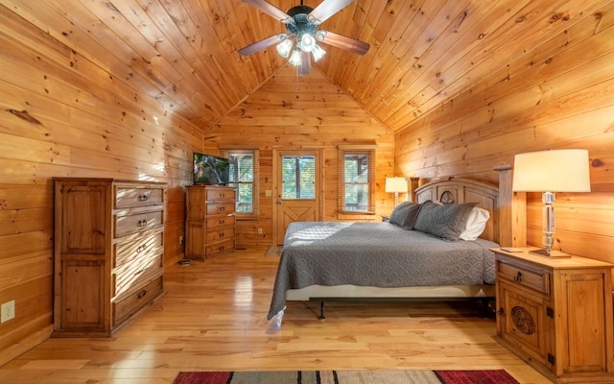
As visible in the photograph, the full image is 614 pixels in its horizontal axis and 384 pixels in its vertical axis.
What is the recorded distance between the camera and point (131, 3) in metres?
2.14

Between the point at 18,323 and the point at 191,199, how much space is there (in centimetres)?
268

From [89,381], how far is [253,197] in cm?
390

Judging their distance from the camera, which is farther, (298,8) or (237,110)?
(237,110)

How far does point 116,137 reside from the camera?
2838 millimetres

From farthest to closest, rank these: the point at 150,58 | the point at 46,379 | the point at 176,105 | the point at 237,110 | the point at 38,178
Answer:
the point at 237,110 > the point at 176,105 > the point at 150,58 > the point at 38,178 > the point at 46,379

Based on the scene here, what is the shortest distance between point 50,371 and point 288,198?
4.03m

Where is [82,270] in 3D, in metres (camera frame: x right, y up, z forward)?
(-1.79, -0.62, 2.02)

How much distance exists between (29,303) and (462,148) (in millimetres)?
4416

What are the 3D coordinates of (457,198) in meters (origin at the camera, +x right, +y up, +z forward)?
(1.87, -0.08, 3.16)

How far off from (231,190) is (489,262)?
13.4 ft

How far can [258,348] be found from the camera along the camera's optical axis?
1890 millimetres

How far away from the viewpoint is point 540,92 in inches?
83.4

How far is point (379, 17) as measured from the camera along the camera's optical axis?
2.88 meters

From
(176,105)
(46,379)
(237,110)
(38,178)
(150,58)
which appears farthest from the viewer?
(237,110)

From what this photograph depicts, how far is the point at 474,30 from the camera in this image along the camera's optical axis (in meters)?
2.32

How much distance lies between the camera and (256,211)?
529cm

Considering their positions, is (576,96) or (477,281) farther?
(477,281)

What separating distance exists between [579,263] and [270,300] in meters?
2.45

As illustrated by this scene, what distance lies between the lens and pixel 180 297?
277cm

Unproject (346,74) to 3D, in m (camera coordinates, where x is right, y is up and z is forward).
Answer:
(0.71, 2.11, 4.54)

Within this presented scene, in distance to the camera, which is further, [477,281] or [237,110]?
[237,110]

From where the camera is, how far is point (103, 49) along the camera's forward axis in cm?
239
